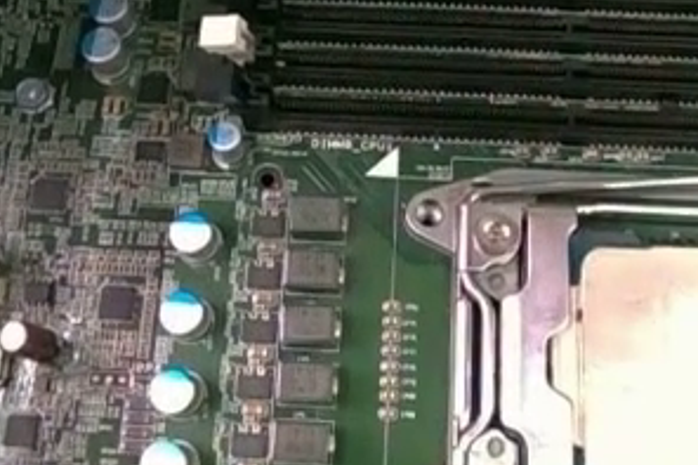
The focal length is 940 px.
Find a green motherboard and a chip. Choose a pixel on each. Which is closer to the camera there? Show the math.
Green motherboard: at (76, 185), depth ≈ 18.7 cm
Chip: at (300, 440), depth ≈ 16.3 cm
Comparison: 16.3 < 18.7
Closer to the camera: chip
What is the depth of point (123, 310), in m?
0.18
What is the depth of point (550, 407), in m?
0.17
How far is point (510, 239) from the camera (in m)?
0.18
